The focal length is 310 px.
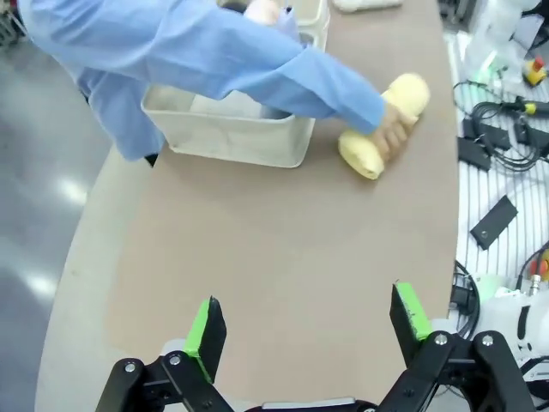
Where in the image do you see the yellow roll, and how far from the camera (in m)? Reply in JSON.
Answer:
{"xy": [407, 93], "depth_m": 0.503}

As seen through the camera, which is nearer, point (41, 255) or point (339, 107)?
point (339, 107)

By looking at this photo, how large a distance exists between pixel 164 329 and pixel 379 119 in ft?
1.619

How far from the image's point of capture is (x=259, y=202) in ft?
1.797

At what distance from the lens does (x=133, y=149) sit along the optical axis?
2.186 feet

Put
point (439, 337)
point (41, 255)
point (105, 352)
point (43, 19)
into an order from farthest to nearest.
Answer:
1. point (41, 255)
2. point (105, 352)
3. point (43, 19)
4. point (439, 337)

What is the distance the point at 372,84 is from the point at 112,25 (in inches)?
20.36

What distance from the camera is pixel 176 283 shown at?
20.24 inches

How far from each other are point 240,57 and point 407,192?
361 millimetres

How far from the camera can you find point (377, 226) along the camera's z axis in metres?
0.507

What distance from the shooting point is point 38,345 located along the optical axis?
1382 millimetres

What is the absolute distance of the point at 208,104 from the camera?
634 mm

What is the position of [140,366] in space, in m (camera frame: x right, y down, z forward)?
(-0.043, 0.050, 0.086)

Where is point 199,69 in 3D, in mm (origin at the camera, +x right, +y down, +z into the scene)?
(-96, -181, 367)

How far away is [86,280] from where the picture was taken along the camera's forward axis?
4.784 ft

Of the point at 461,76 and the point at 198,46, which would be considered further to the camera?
the point at 461,76

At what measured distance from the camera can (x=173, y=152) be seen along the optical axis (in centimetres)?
61.1

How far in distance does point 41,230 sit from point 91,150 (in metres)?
0.646
